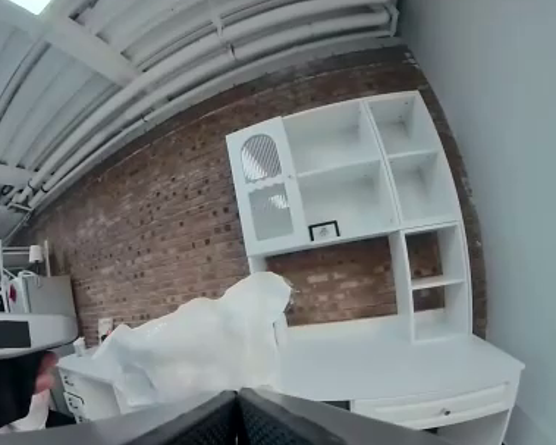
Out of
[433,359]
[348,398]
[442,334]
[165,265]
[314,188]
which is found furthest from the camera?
[165,265]

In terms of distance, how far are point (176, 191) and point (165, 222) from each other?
24.2 centimetres

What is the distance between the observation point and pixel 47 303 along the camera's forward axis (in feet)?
4.174

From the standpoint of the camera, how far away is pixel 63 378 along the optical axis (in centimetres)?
88.6

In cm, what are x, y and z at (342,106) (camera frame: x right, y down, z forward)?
(32.1, -57.5, 108.3)

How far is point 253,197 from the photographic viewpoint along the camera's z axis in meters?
1.070

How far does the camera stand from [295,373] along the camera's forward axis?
28.71 inches

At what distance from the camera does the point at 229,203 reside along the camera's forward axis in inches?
56.39

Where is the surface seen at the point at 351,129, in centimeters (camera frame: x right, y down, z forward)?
(41.7, -53.1, 126.6)

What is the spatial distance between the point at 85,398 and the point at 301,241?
177.7 centimetres

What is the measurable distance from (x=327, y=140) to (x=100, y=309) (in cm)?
226.6

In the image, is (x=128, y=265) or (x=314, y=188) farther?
(x=128, y=265)

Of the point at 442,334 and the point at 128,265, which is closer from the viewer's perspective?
the point at 442,334

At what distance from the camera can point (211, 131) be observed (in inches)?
61.19

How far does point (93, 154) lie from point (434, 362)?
2645 mm

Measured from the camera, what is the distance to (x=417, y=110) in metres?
1.049

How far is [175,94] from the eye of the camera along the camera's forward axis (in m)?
1.486

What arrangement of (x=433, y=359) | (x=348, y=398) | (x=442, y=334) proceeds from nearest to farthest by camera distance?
(x=348, y=398) → (x=433, y=359) → (x=442, y=334)

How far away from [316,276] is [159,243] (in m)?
1.139

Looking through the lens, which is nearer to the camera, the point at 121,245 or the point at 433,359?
the point at 433,359

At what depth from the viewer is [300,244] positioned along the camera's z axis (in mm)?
978

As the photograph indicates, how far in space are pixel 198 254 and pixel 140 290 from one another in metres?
0.621

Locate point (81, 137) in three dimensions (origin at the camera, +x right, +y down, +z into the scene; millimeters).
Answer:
(-1486, -772, 1359)
